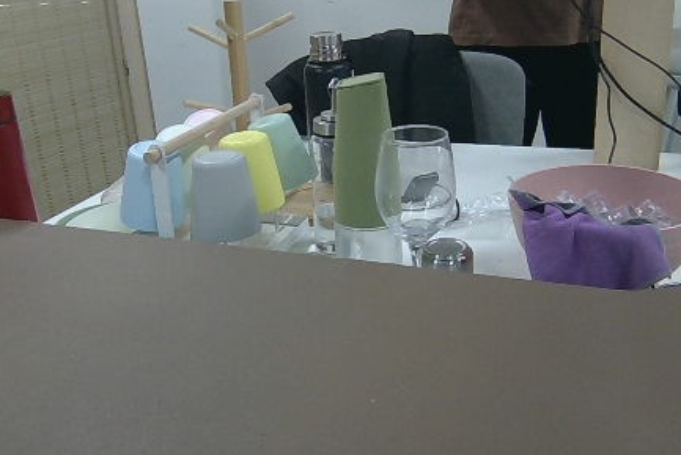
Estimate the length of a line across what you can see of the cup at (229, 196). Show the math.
True size ~ 6.4 cm
Endpoints: (191, 196), (253, 196)
Size in pixels = 253 - 191 = 62 px
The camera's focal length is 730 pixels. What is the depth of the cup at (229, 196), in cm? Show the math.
Depth = focal length * true size / size in pixels = 730 * 6.4 / 62 = 75.4 cm
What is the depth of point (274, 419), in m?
0.44
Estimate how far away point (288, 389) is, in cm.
46.9
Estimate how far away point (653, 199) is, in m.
0.81
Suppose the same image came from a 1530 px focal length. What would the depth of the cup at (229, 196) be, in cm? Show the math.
Depth = focal length * true size / size in pixels = 1530 * 6.4 / 62 = 157.9 cm
